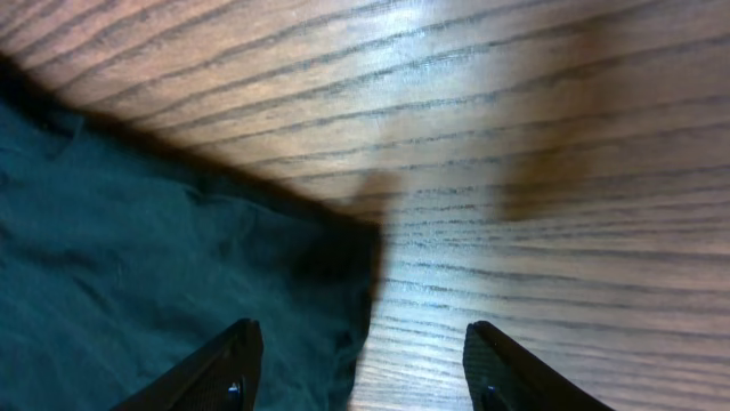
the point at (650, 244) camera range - 10.4 centimeters
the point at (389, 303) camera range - 14.2 centimeters
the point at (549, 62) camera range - 9.3 centimeters
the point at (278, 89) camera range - 11.9 centimeters
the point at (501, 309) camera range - 12.8 centimeters
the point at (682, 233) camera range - 10.0 centimeters
